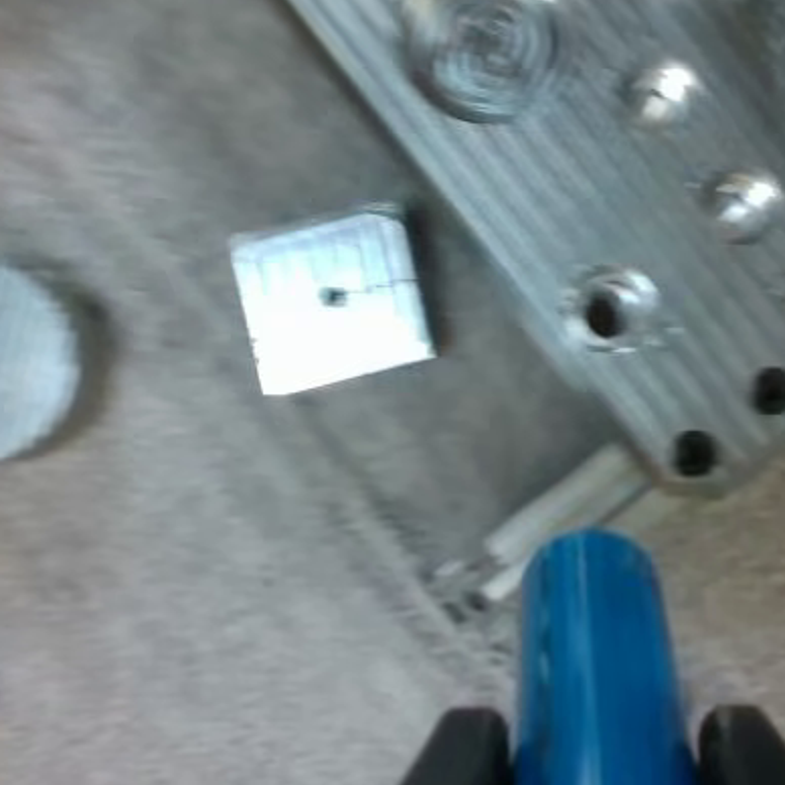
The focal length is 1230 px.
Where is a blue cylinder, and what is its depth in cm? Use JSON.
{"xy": [605, 777], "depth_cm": 9.6}
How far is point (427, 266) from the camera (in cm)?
32.6
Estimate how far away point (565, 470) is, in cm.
32.9
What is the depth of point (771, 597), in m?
0.331
